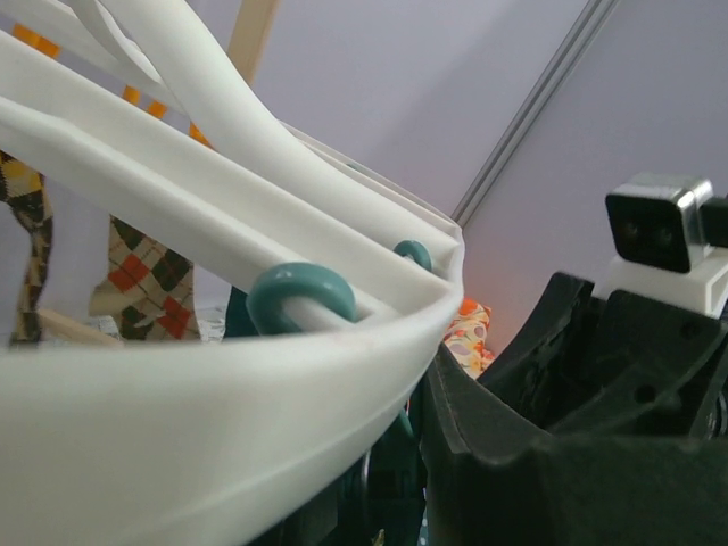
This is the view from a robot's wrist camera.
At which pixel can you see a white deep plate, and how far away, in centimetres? I don't see the white deep plate anywhere in the frame.
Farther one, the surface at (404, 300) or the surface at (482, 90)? The surface at (482, 90) is further away.
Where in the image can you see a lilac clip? I can't spot any lilac clip.
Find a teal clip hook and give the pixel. (300, 276)
